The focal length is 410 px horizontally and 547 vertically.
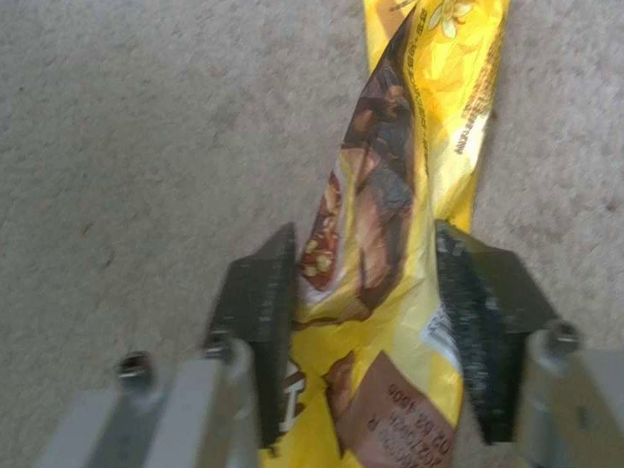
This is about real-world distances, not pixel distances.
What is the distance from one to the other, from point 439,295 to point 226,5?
0.425 feet

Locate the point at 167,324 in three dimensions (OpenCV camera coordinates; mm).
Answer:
(-50, 24, 146)

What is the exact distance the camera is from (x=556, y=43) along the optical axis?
0.155 meters

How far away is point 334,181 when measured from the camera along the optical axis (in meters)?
0.129

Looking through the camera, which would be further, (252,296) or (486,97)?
(486,97)

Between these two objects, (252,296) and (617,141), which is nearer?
(252,296)

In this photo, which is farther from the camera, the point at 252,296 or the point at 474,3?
the point at 474,3

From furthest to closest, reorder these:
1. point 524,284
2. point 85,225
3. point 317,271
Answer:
1. point 85,225
2. point 317,271
3. point 524,284

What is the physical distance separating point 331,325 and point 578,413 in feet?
0.214

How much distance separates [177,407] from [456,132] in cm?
10.0

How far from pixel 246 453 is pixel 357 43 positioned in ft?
0.417

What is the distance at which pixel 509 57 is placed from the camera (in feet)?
0.513

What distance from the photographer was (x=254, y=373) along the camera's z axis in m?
0.088

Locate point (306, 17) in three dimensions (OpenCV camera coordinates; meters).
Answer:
(-0.002, -0.067, 0.174)

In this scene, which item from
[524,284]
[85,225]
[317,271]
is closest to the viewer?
[524,284]

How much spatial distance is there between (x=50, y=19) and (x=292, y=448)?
17.9 cm

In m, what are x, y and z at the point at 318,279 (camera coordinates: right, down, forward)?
(0.002, 0.010, 0.122)

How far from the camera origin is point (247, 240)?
15.0 cm

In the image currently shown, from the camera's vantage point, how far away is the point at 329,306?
0.392ft

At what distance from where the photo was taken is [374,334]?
0.120 meters

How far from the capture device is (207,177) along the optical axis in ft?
0.521

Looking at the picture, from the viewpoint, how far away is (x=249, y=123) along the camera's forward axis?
0.536ft

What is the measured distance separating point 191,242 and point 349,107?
7.0 cm
